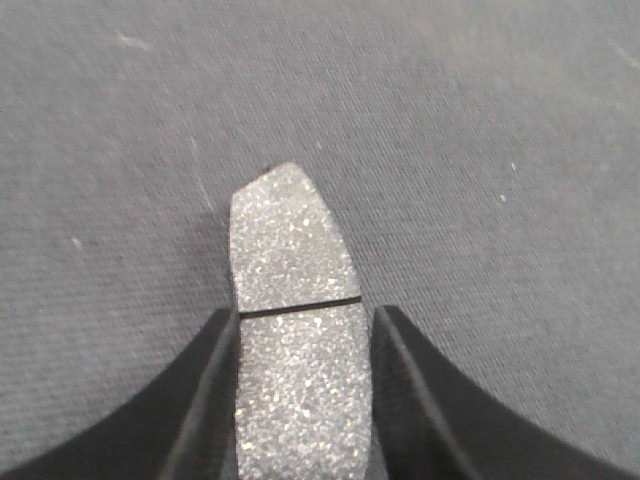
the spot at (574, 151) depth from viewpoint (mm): 209
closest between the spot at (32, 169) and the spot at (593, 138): spot at (32, 169)
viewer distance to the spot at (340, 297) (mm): 127
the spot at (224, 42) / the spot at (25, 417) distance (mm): 140
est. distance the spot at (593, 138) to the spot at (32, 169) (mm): 218
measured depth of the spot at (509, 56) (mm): 218
